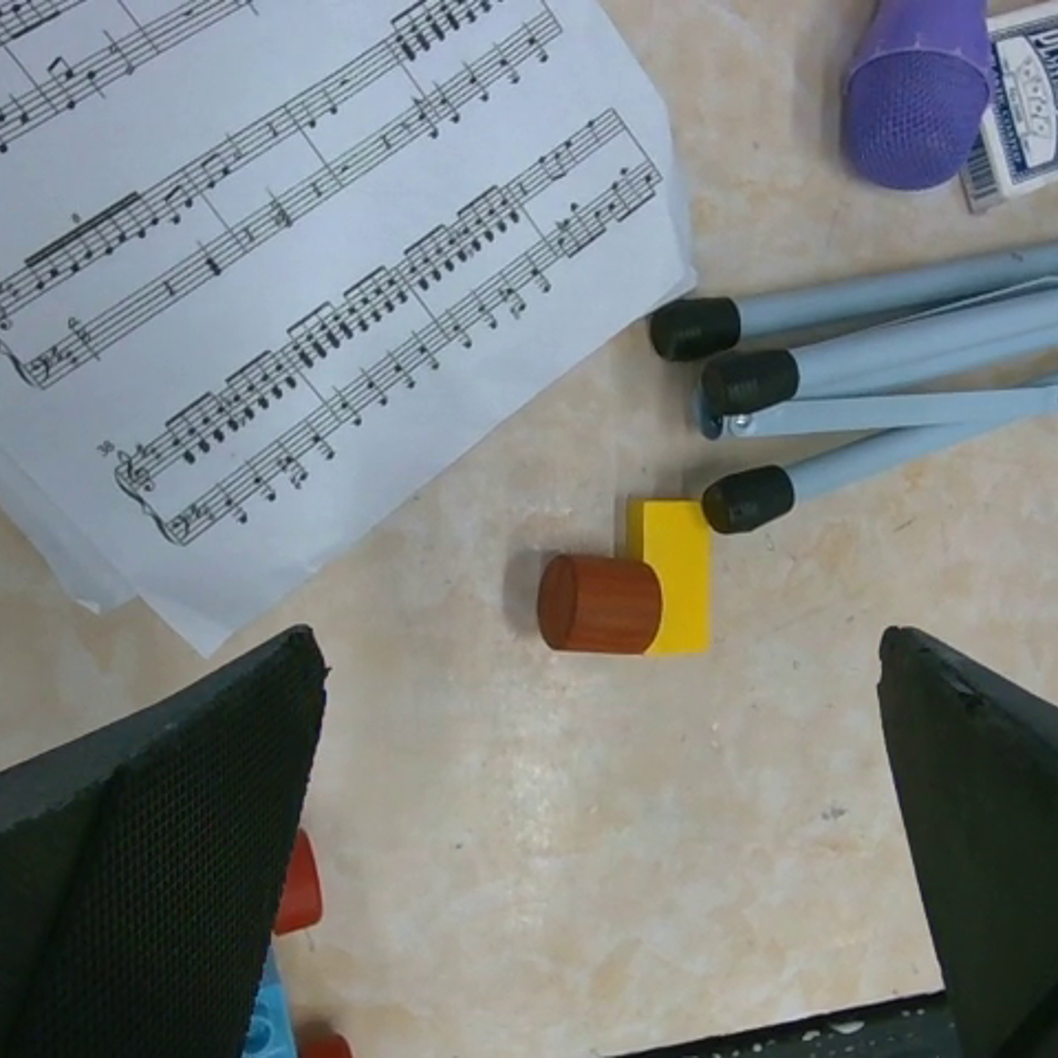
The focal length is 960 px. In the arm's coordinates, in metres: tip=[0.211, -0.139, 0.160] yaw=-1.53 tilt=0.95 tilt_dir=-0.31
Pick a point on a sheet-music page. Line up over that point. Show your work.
Sheet-music page: pixel (232, 236)
Going straight down, the gripper lands at: (383, 594)
Offset right in the image: about -0.043 m
Offset up in the image: about 0.099 m
Image right, in the arm's axes = (cos(yaw), sin(yaw)) = (cos(-1.53), sin(-1.53)) = (0.041, -0.999)
Image up, in the arm's axes = (-sin(yaw), cos(yaw)) = (0.999, 0.041)
Move = offset right * image right + offset up * image up = -0.043 * (0.041, -0.999) + 0.099 * (0.999, 0.041) = (0.097, 0.047) m
New position = tip + move = (0.211, -0.139) + (0.097, 0.047) = (0.308, -0.092) m
Length of the move = sqrt(0.097^2 + 0.047^2) = 0.108 m
Lined up to begin with (within 0.02 m)? 0.108 >= 0.02, so no
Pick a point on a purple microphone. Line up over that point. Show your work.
Purple microphone: pixel (920, 87)
Going straight down, the gripper lands at: (383, 594)
Offset right in the image: about 0.163 m
Offset up in the image: about 0.165 m
Image right, in the arm's axes = (cos(yaw), sin(yaw)) = (cos(-1.53), sin(-1.53)) = (0.041, -0.999)
Image up, in the arm's axes = (-sin(yaw), cos(yaw)) = (0.999, 0.041)
Move = offset right * image right + offset up * image up = 0.163 * (0.041, -0.999) + 0.165 * (0.999, 0.041) = (0.172, -0.156) m
New position = tip + move = (0.211, -0.139) + (0.172, -0.156) = (0.383, -0.295) m
Length of the move = sqrt(0.172^2 + (-0.156)^2) = 0.232 m
Lined up to begin with (within 0.02 m)? 0.232 >= 0.02, so no
